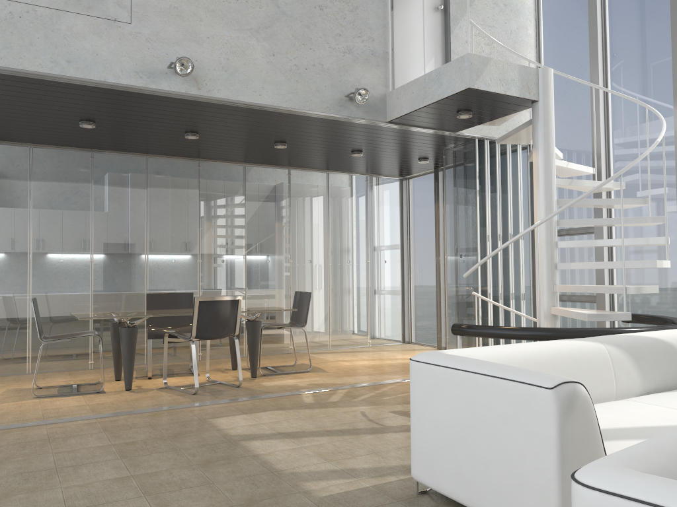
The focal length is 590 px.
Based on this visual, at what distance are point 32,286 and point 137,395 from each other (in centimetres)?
238

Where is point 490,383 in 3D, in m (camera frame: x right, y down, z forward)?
(0.63, 0.54, 2.43)

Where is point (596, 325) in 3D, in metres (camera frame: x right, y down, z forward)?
(2.86, 0.80, 6.50)

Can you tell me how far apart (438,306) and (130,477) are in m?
6.09

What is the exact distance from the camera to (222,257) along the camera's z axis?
8.01 metres

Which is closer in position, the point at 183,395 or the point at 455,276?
the point at 183,395

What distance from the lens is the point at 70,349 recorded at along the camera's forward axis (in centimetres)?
703

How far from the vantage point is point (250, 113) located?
5691mm

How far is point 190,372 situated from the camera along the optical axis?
674cm

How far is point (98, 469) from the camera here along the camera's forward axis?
133 inches

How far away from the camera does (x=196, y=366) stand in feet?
18.2

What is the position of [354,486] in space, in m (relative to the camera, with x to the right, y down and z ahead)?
(0.08, 1.22, 3.06)

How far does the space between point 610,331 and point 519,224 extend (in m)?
2.91

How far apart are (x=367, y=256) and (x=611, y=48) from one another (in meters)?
4.37

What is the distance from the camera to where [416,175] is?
9.35 meters

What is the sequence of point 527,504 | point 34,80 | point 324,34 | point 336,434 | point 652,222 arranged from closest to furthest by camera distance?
point 527,504 → point 336,434 → point 34,80 → point 652,222 → point 324,34

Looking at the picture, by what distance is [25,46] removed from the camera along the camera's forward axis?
447cm

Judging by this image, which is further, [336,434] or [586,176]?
[586,176]

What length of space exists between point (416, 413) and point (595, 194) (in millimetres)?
4506

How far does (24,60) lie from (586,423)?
14.9 ft

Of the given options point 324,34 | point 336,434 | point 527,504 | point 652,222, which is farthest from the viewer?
point 324,34

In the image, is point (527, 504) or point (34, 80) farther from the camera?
point (34, 80)

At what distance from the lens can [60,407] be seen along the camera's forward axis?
16.5 ft
